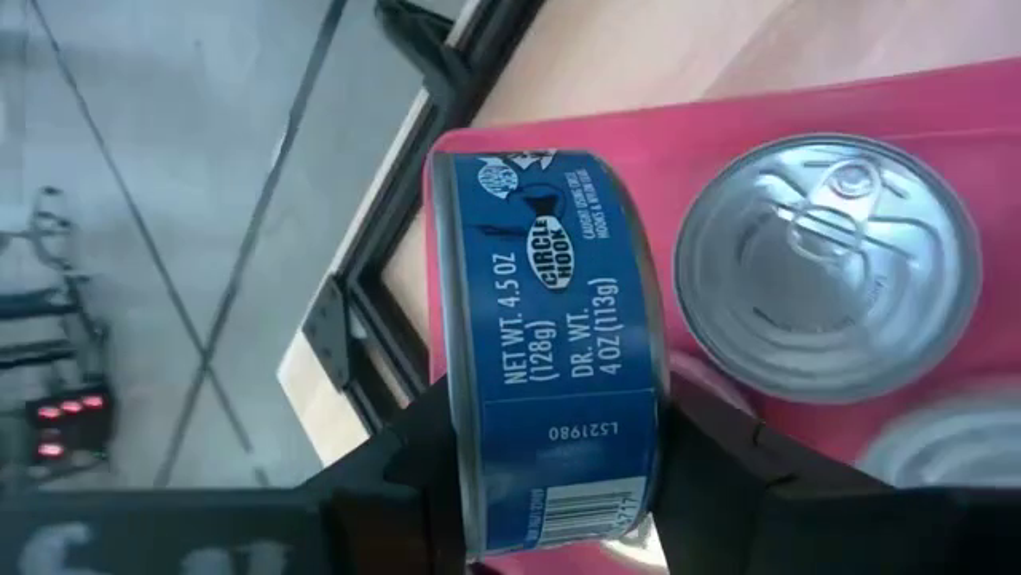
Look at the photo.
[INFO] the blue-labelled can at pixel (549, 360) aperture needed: 1.3 inches
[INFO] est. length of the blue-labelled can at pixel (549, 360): 2.7 inches
